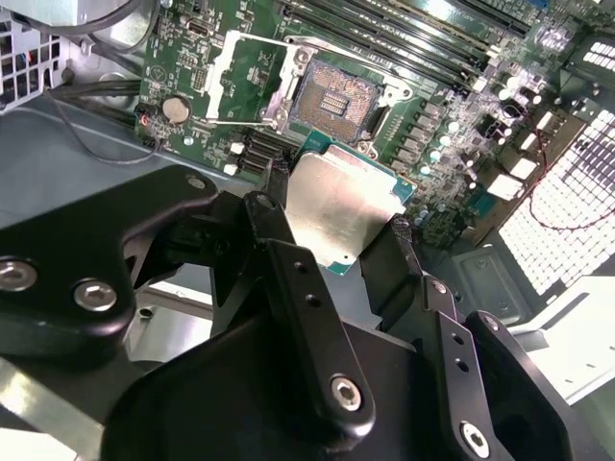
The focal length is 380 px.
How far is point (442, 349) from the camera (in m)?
0.087
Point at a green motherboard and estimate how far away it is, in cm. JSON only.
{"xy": [471, 67], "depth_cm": 27.1}
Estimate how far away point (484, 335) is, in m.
0.108
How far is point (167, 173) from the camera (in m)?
0.103
